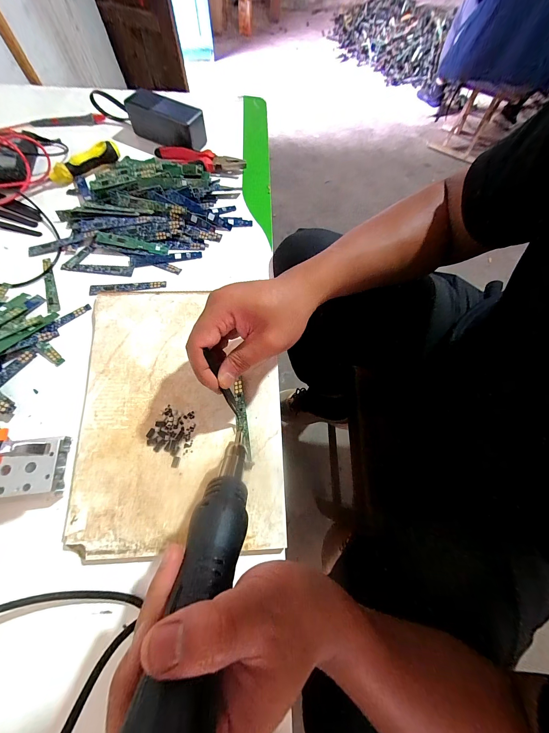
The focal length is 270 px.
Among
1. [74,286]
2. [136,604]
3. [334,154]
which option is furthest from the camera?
[334,154]

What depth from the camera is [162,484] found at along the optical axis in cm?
27.6

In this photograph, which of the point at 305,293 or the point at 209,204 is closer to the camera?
the point at 305,293

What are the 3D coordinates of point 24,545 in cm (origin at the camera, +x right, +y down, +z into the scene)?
(-23.9, 17.1, 26.0)

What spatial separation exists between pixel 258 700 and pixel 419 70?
113.34 inches

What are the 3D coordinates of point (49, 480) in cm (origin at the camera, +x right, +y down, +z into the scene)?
(-21.8, 11.0, 26.3)

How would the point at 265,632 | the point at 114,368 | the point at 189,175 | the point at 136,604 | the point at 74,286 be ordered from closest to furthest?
the point at 265,632 → the point at 136,604 → the point at 114,368 → the point at 74,286 → the point at 189,175

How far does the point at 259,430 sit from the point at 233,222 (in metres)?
0.327

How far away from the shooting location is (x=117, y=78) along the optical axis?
1.251m

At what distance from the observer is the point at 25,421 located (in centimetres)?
30.1

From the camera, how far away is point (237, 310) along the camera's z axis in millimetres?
227

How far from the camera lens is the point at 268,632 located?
135 mm

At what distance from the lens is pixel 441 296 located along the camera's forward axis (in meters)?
0.442

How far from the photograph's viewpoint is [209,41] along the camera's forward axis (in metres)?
1.747

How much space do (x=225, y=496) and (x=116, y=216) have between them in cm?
41.9

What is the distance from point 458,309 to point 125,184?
0.549 m

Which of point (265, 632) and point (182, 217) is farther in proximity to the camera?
point (182, 217)

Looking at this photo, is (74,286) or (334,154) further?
(334,154)

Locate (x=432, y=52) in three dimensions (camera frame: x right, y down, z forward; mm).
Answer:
(1045, -2076, 1801)

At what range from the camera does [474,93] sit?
57.67 inches

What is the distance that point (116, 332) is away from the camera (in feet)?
1.109

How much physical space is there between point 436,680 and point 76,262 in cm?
58.1

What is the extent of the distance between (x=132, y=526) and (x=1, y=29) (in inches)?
49.68
